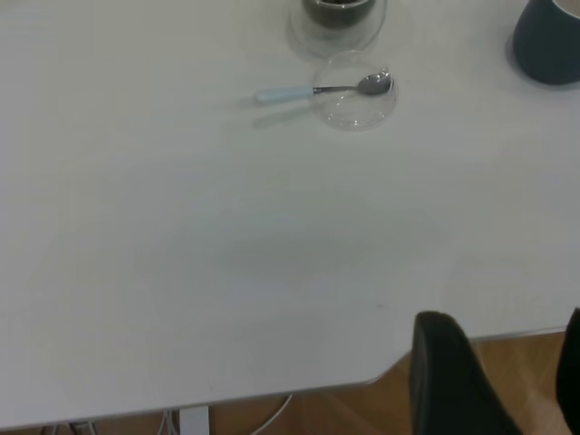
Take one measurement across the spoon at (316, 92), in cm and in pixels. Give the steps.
True size: about 14.0 cm
Edges: (259, 102), (392, 81)
Size in pixels = sqrt((392 - 259)^2 + (102 - 81)^2) = 135 px
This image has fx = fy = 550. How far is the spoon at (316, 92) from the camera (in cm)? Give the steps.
Depth = focal length * true size / size in pixels = 550 * 14.0 / 135 = 57.0 cm
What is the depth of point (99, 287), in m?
0.50
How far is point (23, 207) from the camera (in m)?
0.53
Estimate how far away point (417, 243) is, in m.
0.51
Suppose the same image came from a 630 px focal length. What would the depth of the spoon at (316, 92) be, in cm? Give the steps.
Depth = focal length * true size / size in pixels = 630 * 14.0 / 135 = 65.3 cm
